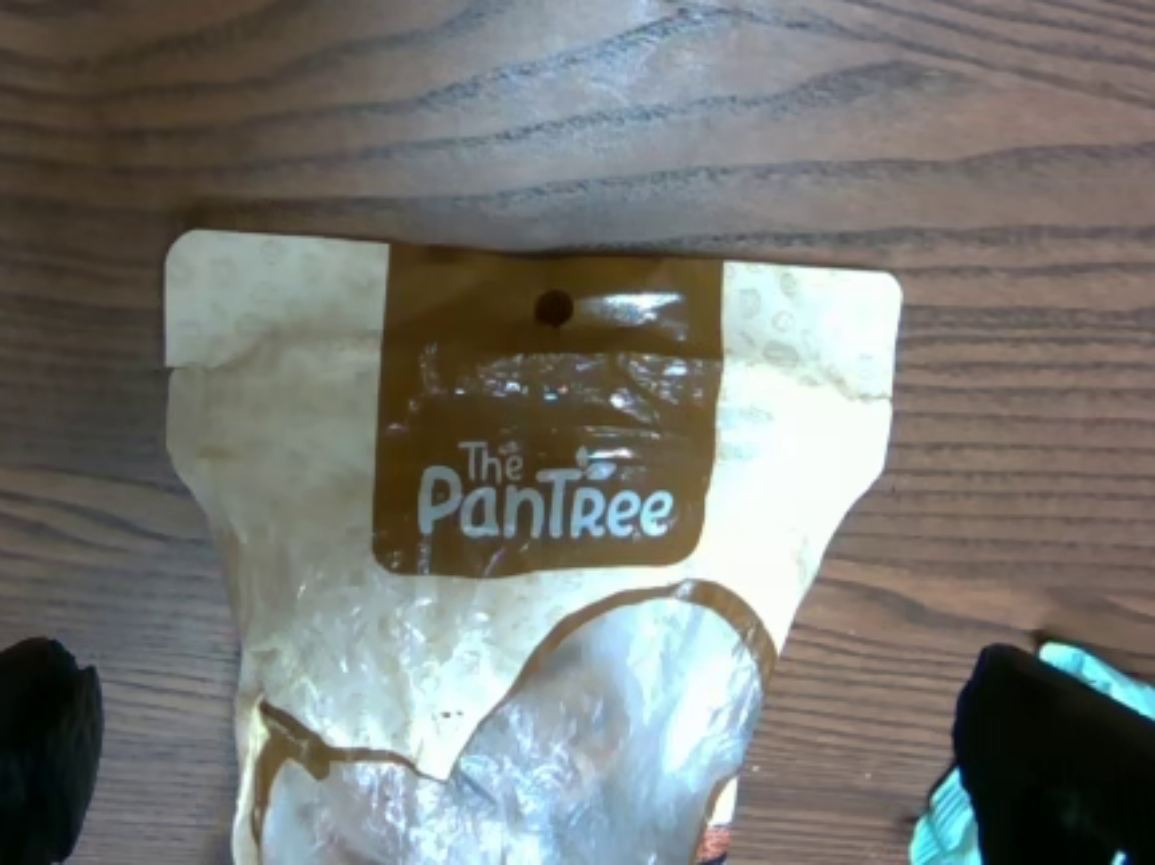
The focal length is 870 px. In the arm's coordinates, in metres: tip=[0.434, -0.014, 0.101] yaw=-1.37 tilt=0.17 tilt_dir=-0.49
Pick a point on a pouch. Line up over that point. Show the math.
Pouch: pixel (537, 437)
Where the gripper would land: (450, 425)
Error right in the image ≈ 0.017 m
Error up in the image ≈ -0.003 m
Image right, in the arm's axes = (cos(yaw), sin(yaw)) = (cos(-1.37), sin(-1.37)) = (0.199, -0.980)
Image up, in the arm's axes = (-sin(yaw), cos(yaw)) = (0.980, 0.199)
Move = error right × image right + error up × image up = 0.017 × (0.199, -0.980) + (-0.003) × (0.980, 0.199) = (0.000, -0.017) m
Target = tip + move = (0.434, -0.014) + (0.000, -0.017) = (0.434, -0.031) m
Length of the move = √(0.000² + (-0.017)²) = 0.017 m
Already lined up (within 0.02 m)? 0.017 < 0.02, so yes
